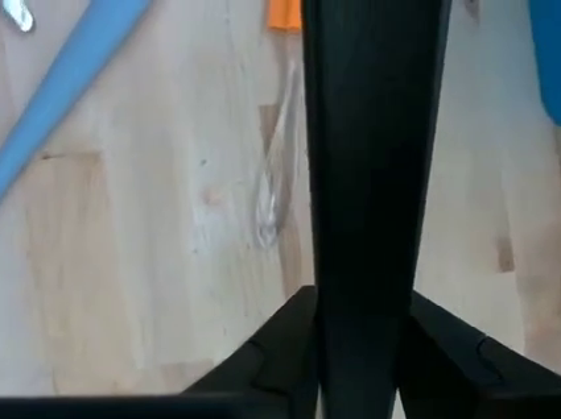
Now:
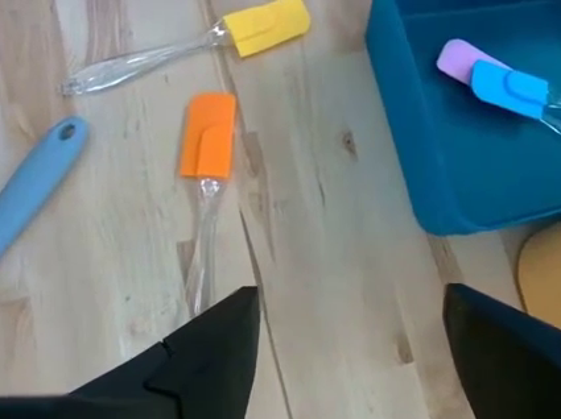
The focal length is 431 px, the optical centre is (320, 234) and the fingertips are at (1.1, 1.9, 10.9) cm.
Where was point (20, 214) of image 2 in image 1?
[97, 51]
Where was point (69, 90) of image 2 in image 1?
out of view
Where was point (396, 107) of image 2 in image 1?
out of view
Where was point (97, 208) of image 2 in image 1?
[174, 57]
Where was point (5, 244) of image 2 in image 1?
[83, 84]
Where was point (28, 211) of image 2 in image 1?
[104, 50]
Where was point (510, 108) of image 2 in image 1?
out of view
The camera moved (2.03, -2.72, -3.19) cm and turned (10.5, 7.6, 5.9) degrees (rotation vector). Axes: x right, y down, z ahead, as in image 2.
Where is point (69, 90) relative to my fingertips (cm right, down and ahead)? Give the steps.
In image 1: out of view, so can't triangulate
Depth by eye ≈ 27.5 cm
Right of the camera ≈ -16.2 cm
Down from the camera ≈ -9.3 cm
From the fingertips = (right, down, depth) − fingertips = (-16.2, -9.3, 27.5) − (1.1, 1.9, 10.9) = (-17.3, -11.2, 16.6) cm
Would the fingertips close on that exact spot? no
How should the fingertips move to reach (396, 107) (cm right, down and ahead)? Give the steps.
In image 1: out of view, so can't triangulate
Depth by eye ≈ 28.3 cm
Right of the camera = (x − centre x) × depth / focal length = (396 − 320) × 28.3 / 431 = 5.0 cm
Down from the camera = (y − centre y) × depth / focal length = (107 − 234) × 28.3 / 431 = -8.3 cm
From the fingertips = (right, down, depth) − fingertips = (5.0, -8.3, 28.3) − (1.1, 1.9, 10.9) = (3.9, -10.2, 17.4) cm
Would the fingertips close on that exact spot? no
